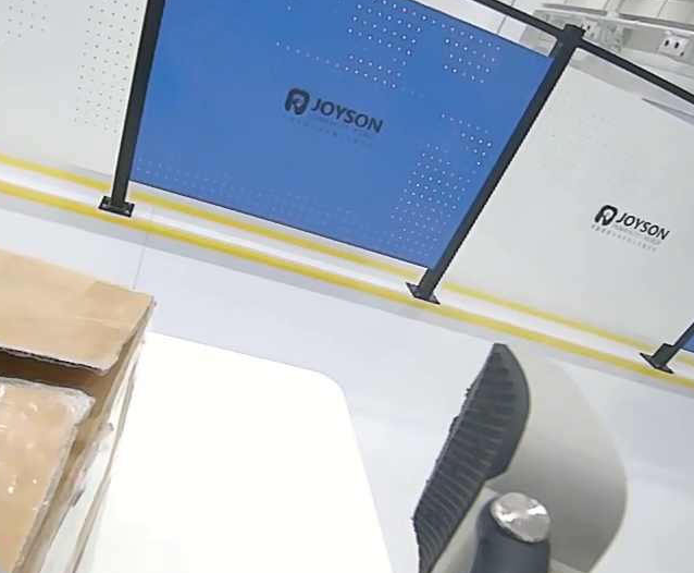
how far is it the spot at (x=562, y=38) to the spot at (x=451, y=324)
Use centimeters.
About 114.8 cm
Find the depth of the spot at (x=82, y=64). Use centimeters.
About 179.8 cm
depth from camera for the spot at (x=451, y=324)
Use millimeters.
About 2334 mm
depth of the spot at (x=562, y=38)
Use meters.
About 2.161 m
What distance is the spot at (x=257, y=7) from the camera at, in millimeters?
About 1842 mm
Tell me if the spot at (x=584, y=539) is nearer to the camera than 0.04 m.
No
